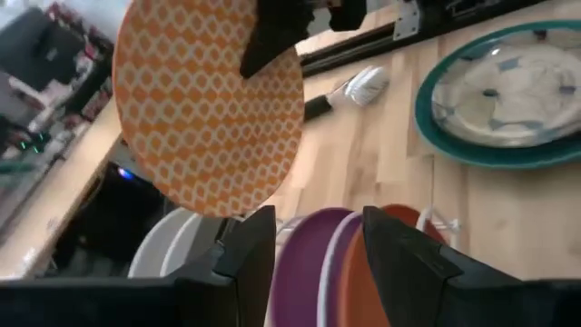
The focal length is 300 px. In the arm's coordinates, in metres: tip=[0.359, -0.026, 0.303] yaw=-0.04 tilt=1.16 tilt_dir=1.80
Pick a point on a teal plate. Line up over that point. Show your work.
Teal plate: pixel (556, 153)
Where the gripper would land: below the image
Offset right in the image ≈ 0.175 m
Offset up in the image ≈ 0.175 m
Image right, in the arm's axes = (cos(yaw), sin(yaw)) = (cos(-0.04), sin(-0.04)) = (0.999, -0.040)
Image up, in the arm's axes = (-sin(yaw), cos(yaw)) = (0.040, 0.999)
Move = offset right · image right + offset up · image up = 0.175 · (0.999, -0.040) + 0.175 · (0.040, 0.999) = (0.182, 0.168) m
Goal = tip + move = (0.359, -0.026) + (0.182, 0.168) = (0.541, 0.142) m
Length of the move = √(0.182² + 0.168²) = 0.248 m
Lined up before moving (within 0.02 m)? 0.248 ≥ 0.02, so no
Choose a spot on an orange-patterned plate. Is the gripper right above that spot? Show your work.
Orange-patterned plate: pixel (211, 123)
Where the gripper would land: below the image
Offset right in the image ≈ -0.104 m
Offset up in the image ≈ 0.135 m
Image right, in the arm's axes = (cos(yaw), sin(yaw)) = (cos(-0.04), sin(-0.04)) = (0.999, -0.040)
Image up, in the arm's axes = (-sin(yaw), cos(yaw)) = (0.040, 0.999)
Move = offset right · image right + offset up · image up = -0.104 · (0.999, -0.040) + 0.135 · (0.040, 0.999) = (-0.098, 0.139) m
Goal = tip + move = (0.359, -0.026) + (-0.098, 0.139) = (0.261, 0.113) m
Length of the move = √((-0.098)² + 0.139²) = 0.170 m
Lined up (within 0.02 m)? 0.170 ≥ 0.02, so no
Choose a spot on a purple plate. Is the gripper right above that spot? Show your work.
Purple plate: pixel (300, 262)
Where the gripper would land: below the image
Offset right in the image ≈ -0.096 m
Offset up in the image ≈ 0.061 m
Image right, in the arm's axes = (cos(yaw), sin(yaw)) = (cos(-0.04), sin(-0.04)) = (0.999, -0.040)
Image up, in the arm's axes = (-sin(yaw), cos(yaw)) = (0.040, 0.999)
Move = offset right · image right + offset up · image up = -0.096 · (0.999, -0.040) + 0.061 · (0.040, 0.999) = (-0.093, 0.065) m
Goal = tip + move = (0.359, -0.026) + (-0.093, 0.065) = (0.266, 0.039) m
Length of the move = √((-0.093)² + 0.065²) = 0.113 m
Lined up (within 0.02 m)? 0.113 ≥ 0.02, so no
